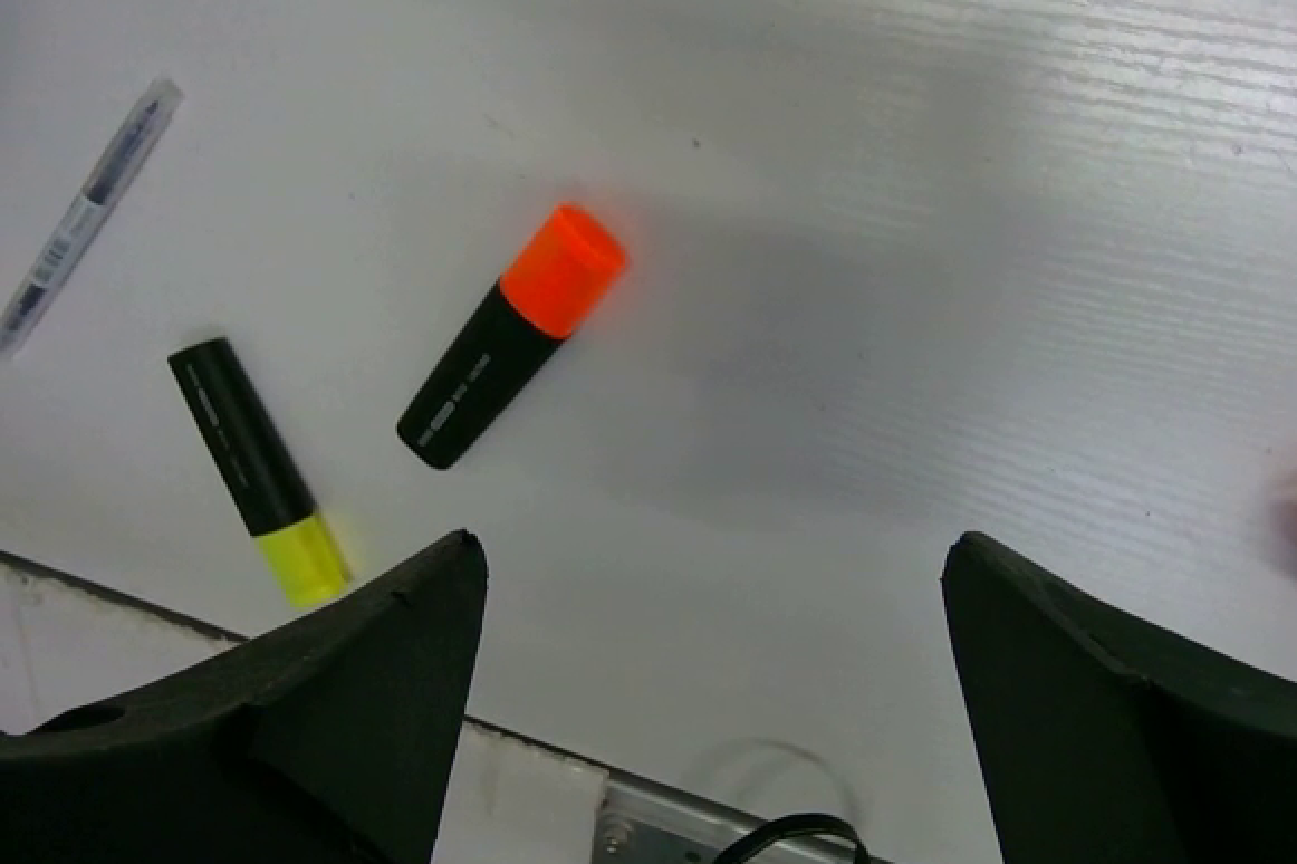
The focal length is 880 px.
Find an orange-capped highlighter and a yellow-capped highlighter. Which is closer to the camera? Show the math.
Orange-capped highlighter: pixel (563, 271), depth ≈ 25.5 cm
Yellow-capped highlighter: pixel (264, 483), depth ≈ 32.0 cm
Compare the depths: 25.5 < 32.0
Closer to the camera: orange-capped highlighter
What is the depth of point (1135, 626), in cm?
9.9
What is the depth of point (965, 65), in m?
0.222
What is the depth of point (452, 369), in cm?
28.0
